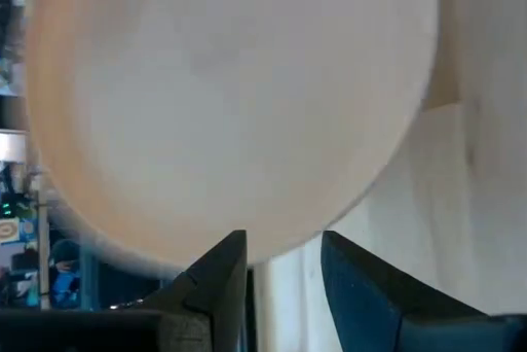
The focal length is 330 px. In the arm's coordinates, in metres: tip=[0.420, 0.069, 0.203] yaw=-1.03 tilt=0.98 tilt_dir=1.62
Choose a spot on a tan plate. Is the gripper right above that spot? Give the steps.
Tan plate: at (222, 108)
Where the gripper would land: (508, 223)
Offset right in the image ~ -0.045 m
Offset up in the image ~ 0.056 m
Image right, in the arm's axes = (cos(yaw), sin(yaw)) = (cos(-1.03), sin(-1.03)) = (0.515, -0.857)
Image up, in the arm's axes = (-sin(yaw), cos(yaw)) = (0.857, 0.515)
Move = offset right * image right + offset up * image up = -0.045 * (0.515, -0.857) + 0.056 * (0.857, 0.515) = (0.025, 0.067) m
Target = tip + move = (0.420, 0.069) + (0.025, 0.067) = (0.445, 0.136) m
Distance to move = sqrt(0.025**2 + 0.067**2) = 0.072 m
Lined up (within 0.02 m)? 0.072 >= 0.02, so no
